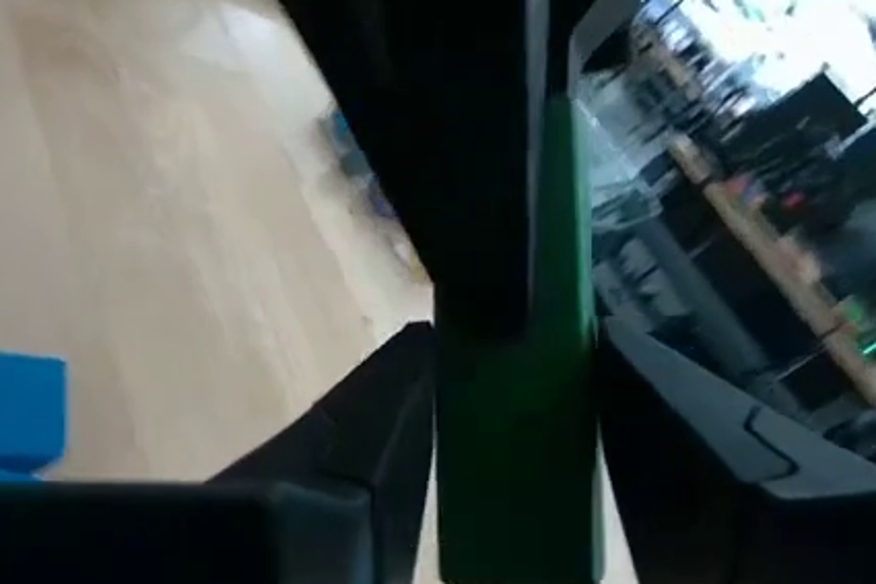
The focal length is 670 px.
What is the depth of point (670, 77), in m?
3.39
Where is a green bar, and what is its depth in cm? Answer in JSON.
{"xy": [518, 432], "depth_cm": 9.4}
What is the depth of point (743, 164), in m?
3.04
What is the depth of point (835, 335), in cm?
244.5
